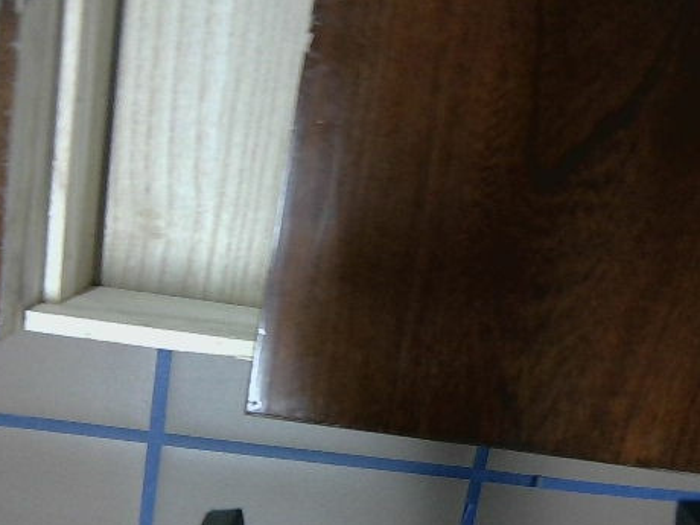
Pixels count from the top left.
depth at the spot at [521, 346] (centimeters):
29
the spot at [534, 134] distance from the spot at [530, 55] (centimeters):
3
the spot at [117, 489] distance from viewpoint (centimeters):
53
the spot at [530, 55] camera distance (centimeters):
26
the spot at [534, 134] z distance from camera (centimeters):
27
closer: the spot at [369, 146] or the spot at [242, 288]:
spot at [369, 146]
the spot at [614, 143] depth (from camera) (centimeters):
27
